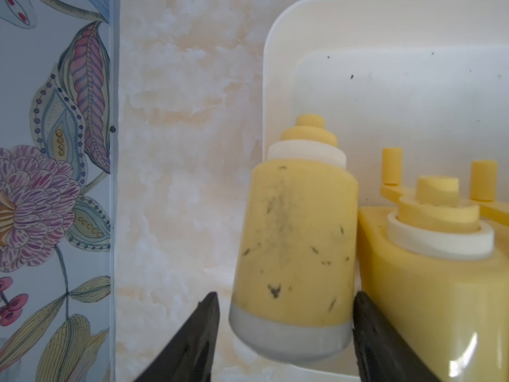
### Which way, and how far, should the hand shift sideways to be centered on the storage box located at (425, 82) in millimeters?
right 85 millimeters

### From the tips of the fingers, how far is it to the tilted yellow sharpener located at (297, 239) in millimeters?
about 32 millimeters

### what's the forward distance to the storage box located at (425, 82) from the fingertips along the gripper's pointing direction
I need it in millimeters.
about 89 millimeters

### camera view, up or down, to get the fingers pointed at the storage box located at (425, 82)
up

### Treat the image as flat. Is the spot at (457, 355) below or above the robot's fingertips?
below

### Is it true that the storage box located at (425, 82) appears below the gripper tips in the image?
no

